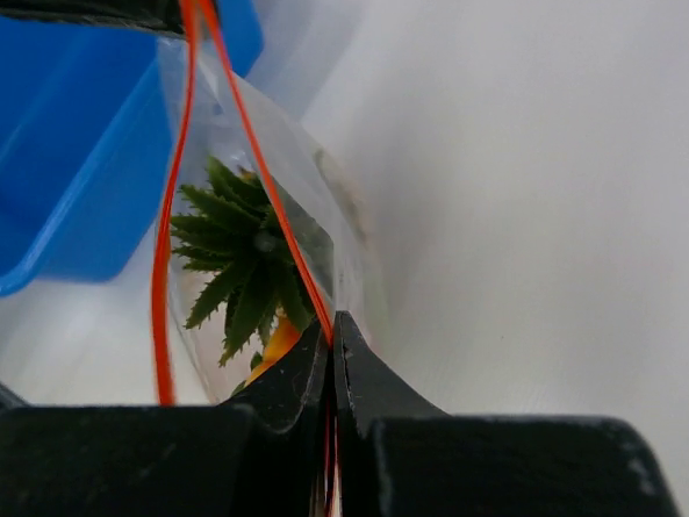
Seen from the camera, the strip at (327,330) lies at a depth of 12.4 cm.
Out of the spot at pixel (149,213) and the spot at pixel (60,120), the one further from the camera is the spot at pixel (60,120).
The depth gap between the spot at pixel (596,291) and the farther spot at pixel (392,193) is 6.2 cm.
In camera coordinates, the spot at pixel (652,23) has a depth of 42.9 cm.
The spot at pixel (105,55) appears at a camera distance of 56.7 cm.
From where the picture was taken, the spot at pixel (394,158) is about 44.6 cm away.
